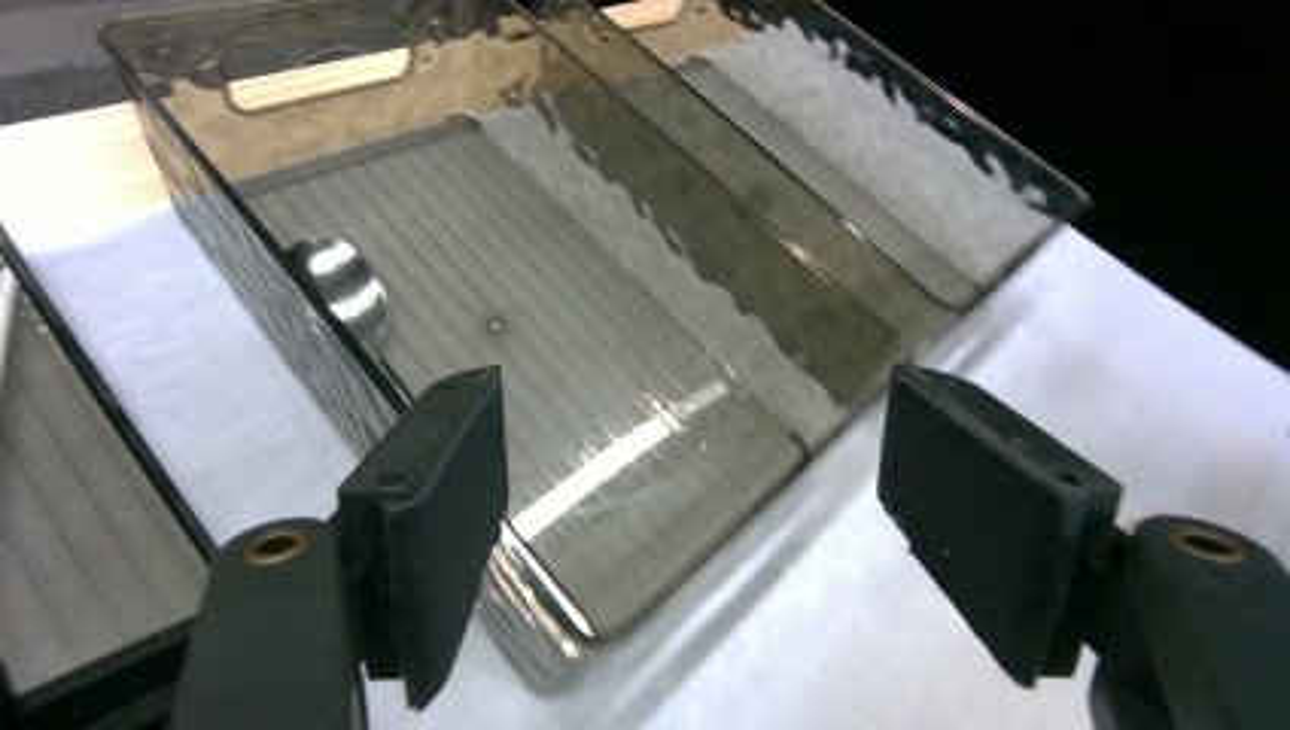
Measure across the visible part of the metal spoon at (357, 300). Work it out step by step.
Actual span: about 4.5 cm
Edges: (311, 238), (384, 336)
Span in the image = sqrt((384 - 311)^2 + (336 - 238)^2) = 122 px
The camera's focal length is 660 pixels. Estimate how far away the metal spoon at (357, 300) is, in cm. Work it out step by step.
Distance from the camera = focal length * actual span / span in the image = 660 * 4.5 / 122 = 24.3 cm
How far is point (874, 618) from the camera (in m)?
0.251
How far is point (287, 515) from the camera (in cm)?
21.8
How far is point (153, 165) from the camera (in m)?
0.285
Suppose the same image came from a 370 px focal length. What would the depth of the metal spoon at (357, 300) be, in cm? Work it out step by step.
Distance from the camera = focal length * actual span / span in the image = 370 * 4.5 / 122 = 13.6 cm
